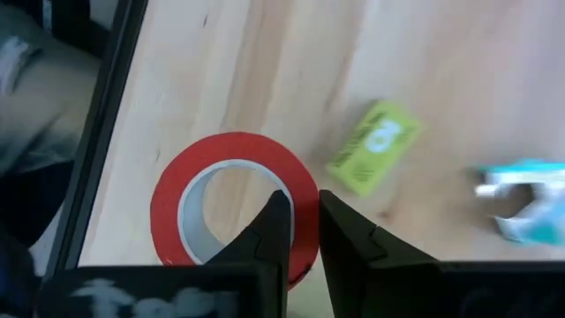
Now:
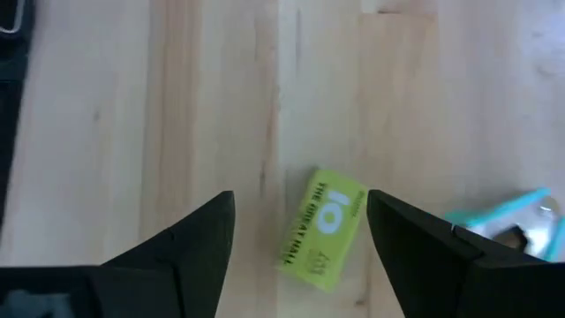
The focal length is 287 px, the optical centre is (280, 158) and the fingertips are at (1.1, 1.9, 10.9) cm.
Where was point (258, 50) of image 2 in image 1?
out of view
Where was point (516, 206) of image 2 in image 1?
[536, 169]
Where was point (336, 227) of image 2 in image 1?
[383, 148]
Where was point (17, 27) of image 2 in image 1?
out of view
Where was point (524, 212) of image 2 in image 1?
[541, 177]
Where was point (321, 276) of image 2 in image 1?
[361, 183]
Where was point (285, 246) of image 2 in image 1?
[337, 154]
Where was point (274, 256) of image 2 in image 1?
[326, 161]
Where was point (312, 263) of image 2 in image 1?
[357, 172]
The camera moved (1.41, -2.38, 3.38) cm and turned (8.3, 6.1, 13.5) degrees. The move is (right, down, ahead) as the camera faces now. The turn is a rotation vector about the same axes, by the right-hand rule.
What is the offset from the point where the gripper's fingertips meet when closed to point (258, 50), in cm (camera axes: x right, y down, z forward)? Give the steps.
Same point in image 1: out of view, so can't triangulate
Estimated depth ≈ 15.0 cm
Right of the camera = (x − centre x) × depth ÷ focal length = (258 − 280) × 15.0 ÷ 287 = -1.1 cm
Down from the camera = (y − centre y) × depth ÷ focal length = (50 − 158) × 15.0 ÷ 287 = -5.6 cm
From the fingertips = (right, down, depth) − fingertips = (-1.1, -5.6, 15.0) − (1.1, 1.9, 10.9) = (-2.2, -7.5, 4.1) cm
Between the fingers? no
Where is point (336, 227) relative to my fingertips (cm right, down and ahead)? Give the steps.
Same point in image 1: (383, 148)
Lens distortion: small
Without the rotation = (383, 148) rotated by (-8.3, -6.1, -13.5) degrees = (350, 169)
Shift in y = 169 − 227 = -58 px
Pixels from centre = 169 − 158 = 11 px
Depth = (focal length × move down − pixels from centre × move ahead) ÷ shift = (287 × (-2.38) − 11 × 3.38) ÷ (-58) = (-683.06 − 37.18) ÷ (-58) = -720.24 ÷ (-58) = 12.4 cm
Right of the camera = (x − centre x) × depth ÷ focal length = (336 − 280) × 12.4 ÷ 287 = 2.4 cm
Down from the camera = (y − centre y) × depth ÷ focal length = (227 − 158) × 12.4 ÷ 287 = 3.0 cm
From the fingertips = (right, down, depth) − fingertips = (2.4, 3.0, 12.4) − (1.1, 1.9, 10.9) = (1.3, 1.1, 1.5) cm
Between the fingers? maybe
